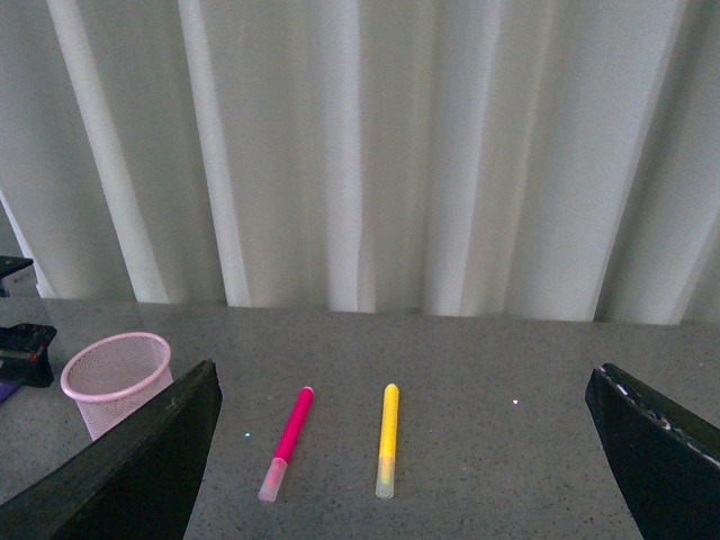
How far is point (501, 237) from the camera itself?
62.0 cm

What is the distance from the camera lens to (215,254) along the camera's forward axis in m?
0.689

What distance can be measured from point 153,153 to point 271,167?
15.7 cm

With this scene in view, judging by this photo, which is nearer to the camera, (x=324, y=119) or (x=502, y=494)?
(x=502, y=494)

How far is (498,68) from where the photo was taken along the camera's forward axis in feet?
1.598

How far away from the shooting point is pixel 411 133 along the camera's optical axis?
574mm

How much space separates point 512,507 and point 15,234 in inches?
29.95

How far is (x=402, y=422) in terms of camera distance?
1.544ft

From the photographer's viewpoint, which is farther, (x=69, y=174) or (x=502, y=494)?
(x=69, y=174)

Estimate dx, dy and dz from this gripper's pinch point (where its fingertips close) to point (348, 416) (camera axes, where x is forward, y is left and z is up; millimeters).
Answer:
(379, 21, -129)

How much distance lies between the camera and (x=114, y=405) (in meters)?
0.366

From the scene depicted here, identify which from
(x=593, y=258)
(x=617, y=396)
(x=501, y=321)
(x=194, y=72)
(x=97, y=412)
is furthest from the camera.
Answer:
(x=501, y=321)

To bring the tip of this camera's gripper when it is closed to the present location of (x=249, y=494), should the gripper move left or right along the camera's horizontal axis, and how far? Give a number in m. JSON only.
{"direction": "left", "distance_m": 0.107}

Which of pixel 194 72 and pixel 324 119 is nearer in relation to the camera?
pixel 194 72

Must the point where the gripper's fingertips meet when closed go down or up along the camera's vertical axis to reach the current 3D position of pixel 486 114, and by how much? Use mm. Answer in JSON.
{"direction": "up", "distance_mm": 206}

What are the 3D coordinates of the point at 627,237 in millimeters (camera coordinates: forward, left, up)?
(609, -365, 52)

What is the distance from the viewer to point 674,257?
577 millimetres

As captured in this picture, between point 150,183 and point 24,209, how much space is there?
0.199m

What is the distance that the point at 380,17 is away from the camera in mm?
482

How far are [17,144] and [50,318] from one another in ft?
0.804

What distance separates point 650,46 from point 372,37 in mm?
284

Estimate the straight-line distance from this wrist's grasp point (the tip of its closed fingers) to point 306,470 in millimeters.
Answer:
360

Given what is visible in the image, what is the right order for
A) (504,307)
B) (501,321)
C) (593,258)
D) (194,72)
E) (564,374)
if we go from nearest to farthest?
1. (194,72)
2. (564,374)
3. (593,258)
4. (501,321)
5. (504,307)

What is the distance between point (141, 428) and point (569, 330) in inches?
24.96

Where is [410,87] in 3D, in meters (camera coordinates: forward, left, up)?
(0.543, -0.060, 0.229)

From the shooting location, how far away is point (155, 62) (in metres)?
0.544

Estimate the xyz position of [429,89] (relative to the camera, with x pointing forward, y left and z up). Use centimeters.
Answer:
(54.6, -8.4, 22.8)
